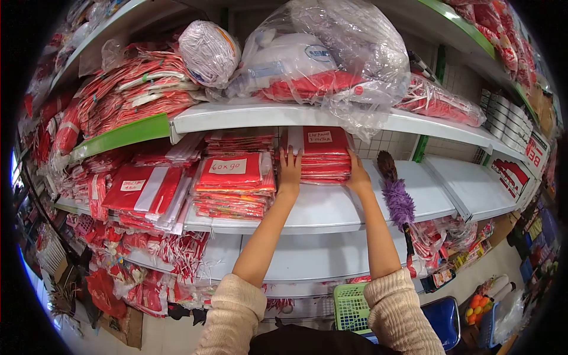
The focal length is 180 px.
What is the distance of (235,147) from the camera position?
1.754ft

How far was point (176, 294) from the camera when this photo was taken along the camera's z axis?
2.973 ft

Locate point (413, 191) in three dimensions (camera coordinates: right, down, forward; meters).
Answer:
(0.494, 0.049, 0.613)

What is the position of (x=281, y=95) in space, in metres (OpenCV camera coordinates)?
(-0.015, -0.134, 0.271)

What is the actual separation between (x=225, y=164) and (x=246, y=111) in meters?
0.240

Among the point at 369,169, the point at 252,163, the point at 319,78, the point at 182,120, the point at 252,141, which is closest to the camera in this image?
the point at 319,78

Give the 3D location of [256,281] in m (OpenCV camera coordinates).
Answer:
(-0.074, 0.214, 0.334)

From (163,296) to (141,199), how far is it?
1.100m

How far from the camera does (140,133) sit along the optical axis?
0.351 meters

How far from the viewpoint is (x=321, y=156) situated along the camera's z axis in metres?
0.557

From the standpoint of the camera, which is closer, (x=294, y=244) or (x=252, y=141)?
(x=252, y=141)

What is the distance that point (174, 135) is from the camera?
27.3cm

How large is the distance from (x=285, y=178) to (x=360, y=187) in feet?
0.701

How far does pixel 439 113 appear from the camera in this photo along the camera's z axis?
1.043 ft

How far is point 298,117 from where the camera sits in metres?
0.286

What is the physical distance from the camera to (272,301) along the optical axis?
104.3 centimetres

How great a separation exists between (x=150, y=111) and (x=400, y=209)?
0.678 metres

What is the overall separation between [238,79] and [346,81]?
20.6cm

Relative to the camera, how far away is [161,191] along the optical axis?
1.370 ft

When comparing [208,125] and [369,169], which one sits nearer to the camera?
[208,125]

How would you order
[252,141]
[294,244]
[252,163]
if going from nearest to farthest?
[252,163] → [252,141] → [294,244]

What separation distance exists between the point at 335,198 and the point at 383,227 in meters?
0.183
